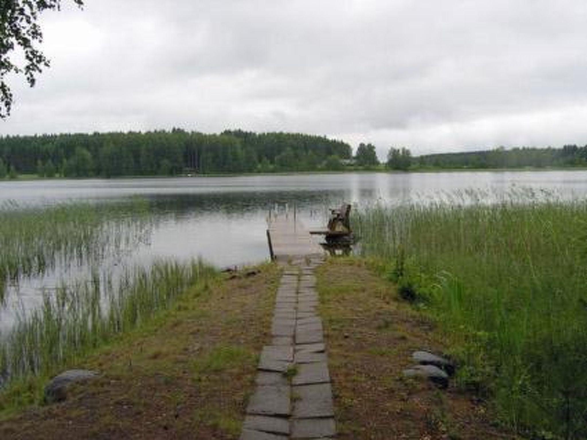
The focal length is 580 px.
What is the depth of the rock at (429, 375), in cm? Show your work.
Endpoints: (404, 369), (449, 382)
Actual size: about 34.1 cm
Size in pixels = sqrt((449 - 404)^2 + (382 - 369)^2) = 47 px
Depth = focal length * actual size / size in pixels = 580 * 34.1 / 47 = 420.8 cm
